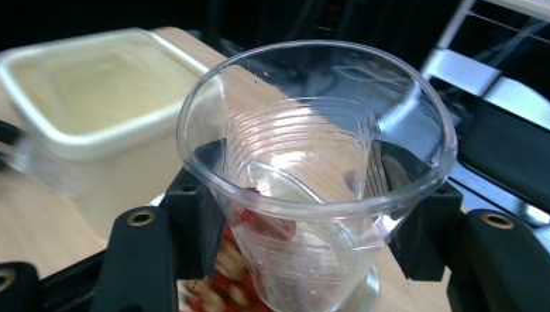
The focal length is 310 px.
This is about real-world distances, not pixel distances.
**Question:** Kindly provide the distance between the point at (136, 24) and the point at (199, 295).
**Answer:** Roughly 54.2 inches.

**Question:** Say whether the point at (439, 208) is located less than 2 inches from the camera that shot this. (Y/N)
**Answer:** N.

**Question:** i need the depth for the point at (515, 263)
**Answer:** Roughly 2.3 inches.

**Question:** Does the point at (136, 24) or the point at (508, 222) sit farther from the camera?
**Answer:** The point at (136, 24).

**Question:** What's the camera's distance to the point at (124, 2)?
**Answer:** Roughly 46.4 inches.

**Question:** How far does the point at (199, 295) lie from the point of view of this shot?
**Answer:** Roughly 7.3 inches.

